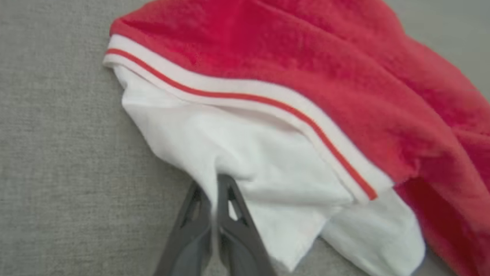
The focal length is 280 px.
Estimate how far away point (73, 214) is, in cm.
11.6
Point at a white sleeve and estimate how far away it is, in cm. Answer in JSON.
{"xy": [221, 143], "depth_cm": 11.2}
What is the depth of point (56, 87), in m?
0.14
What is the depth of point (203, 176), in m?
0.10
